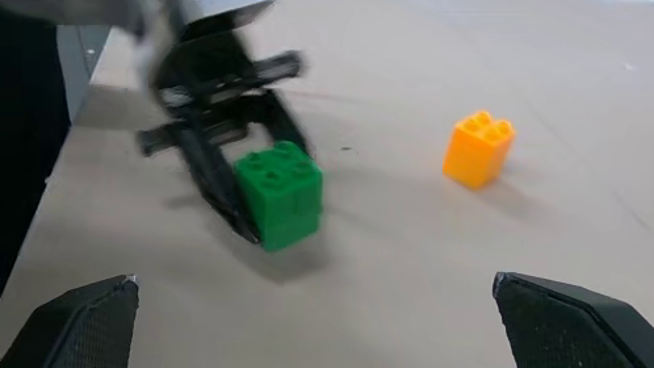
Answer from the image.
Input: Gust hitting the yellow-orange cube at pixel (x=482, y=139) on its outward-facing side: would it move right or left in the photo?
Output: Left.
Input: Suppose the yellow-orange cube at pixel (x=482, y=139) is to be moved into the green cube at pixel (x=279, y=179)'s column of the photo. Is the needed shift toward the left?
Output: Yes.
